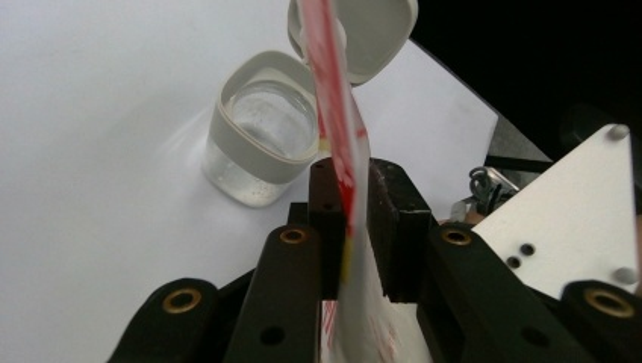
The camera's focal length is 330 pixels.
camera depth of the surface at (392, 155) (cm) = 37.0
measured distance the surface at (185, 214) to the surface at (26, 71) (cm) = 16.3
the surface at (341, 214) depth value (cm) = 8.5
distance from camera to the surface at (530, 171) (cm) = 131.5
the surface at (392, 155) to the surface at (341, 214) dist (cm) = 29.7
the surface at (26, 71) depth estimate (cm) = 25.2
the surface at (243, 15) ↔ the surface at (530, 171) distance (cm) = 134.4
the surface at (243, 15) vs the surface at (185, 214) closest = surface at (185, 214)
